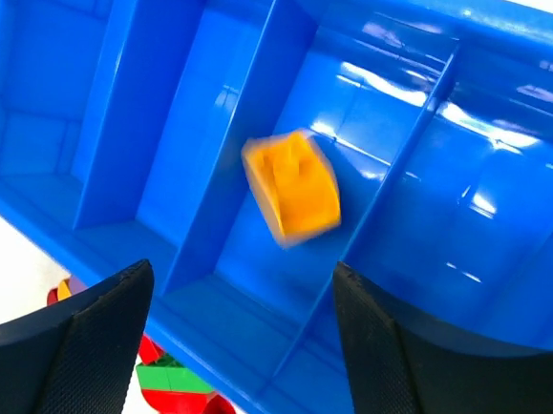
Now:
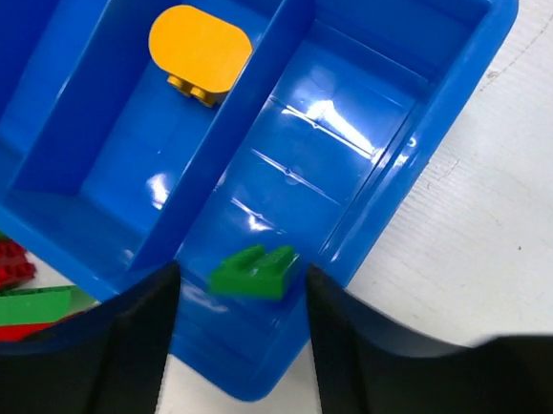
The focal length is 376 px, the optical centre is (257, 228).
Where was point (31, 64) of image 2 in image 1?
[158, 150]
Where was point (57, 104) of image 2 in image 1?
[193, 218]
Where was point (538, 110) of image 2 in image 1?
out of view
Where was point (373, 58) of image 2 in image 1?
[537, 121]
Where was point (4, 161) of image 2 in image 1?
[150, 253]
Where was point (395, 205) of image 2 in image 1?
out of view
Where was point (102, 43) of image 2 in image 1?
[227, 153]
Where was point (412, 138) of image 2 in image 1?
out of view
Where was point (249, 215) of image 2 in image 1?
hidden
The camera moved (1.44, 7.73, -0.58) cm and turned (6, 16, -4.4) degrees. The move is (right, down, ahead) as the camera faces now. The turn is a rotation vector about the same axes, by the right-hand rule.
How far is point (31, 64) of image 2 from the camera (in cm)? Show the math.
In image 1: (158, 150)
Lens distortion: small
Corrected for the turn = (158, 150) rotated by (-6, -16, 4.4) degrees = (42, 171)
Disparity in y = 171 - 64 = 107 px
Pixels from centre = 171 - 228 = -57 px
Depth = (focal length * move down - pixels from centre * move ahead) / disparity = (376 * 7.73 - (-57) * (-0.58)) / 107 = (2906.48 - 33.06) / 107 = 2873.42 / 107 = 26.9 cm
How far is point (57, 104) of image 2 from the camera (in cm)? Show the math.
In image 1: (193, 218)
Lens distortion: small
Corrected for the turn = (193, 218) rotated by (-6, -16, 4.4) degrees = (76, 249)
Disparity in y = 249 - 104 = 145 px
Pixels from centre = 249 - 228 = 21 px
Depth = (focal length * move down - pixels from centre * move ahead) / disparity = (376 * 7.73 - 21 * (-0.58)) / 145 = (2906.48 - (-12.18)) / 145 = 2918.66 / 145 = 20.1 cm
